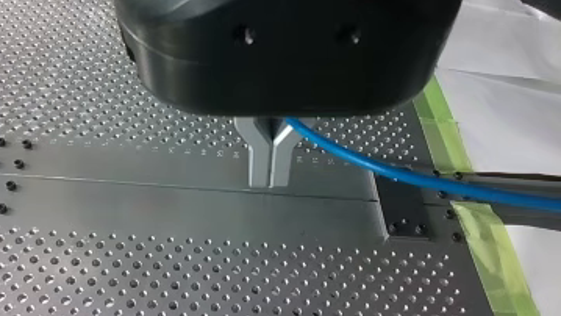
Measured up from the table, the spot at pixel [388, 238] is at 0.0 inches.
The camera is 17.4 inches above the table.
